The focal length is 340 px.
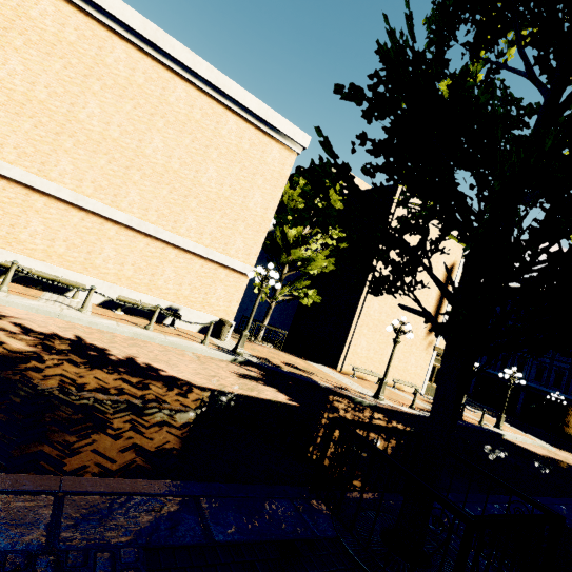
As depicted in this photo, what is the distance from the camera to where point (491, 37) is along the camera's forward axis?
4441 millimetres

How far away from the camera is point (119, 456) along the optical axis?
4.25 metres

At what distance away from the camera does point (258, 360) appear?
13.2 meters

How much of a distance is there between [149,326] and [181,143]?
7396mm

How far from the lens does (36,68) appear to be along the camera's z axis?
11136mm

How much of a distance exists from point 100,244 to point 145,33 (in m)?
8.03

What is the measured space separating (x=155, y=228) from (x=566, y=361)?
124 feet

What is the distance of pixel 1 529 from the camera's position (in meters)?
2.62

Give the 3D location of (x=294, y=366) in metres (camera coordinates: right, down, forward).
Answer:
(0.39, 3.51, 15.26)

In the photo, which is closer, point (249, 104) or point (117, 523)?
point (117, 523)

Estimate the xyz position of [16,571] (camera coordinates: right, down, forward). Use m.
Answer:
(-1.74, 1.84, 2.36)

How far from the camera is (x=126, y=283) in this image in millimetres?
13283

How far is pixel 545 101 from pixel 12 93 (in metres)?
14.5

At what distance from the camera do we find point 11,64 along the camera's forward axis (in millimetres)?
10827

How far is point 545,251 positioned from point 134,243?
13.2 meters

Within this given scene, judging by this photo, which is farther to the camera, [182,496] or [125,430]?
[125,430]

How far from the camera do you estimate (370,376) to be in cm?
2023

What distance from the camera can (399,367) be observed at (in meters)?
21.4

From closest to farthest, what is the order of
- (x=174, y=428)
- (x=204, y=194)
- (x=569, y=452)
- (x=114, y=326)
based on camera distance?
(x=174, y=428) < (x=114, y=326) < (x=204, y=194) < (x=569, y=452)

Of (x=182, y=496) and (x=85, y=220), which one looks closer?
(x=182, y=496)

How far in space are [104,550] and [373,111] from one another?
4999 mm

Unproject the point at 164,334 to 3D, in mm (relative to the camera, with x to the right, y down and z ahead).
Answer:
(-4130, 1609, 11811)

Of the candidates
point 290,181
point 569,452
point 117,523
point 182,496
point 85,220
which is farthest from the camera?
point 290,181
